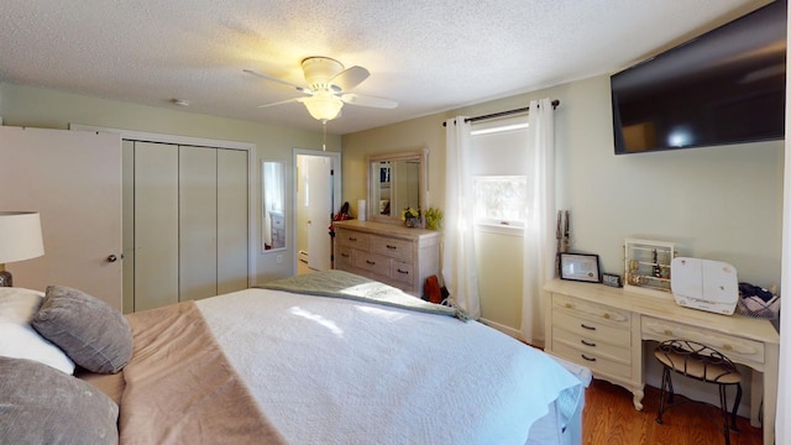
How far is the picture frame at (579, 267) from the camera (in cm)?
265.6
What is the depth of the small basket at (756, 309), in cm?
188.1
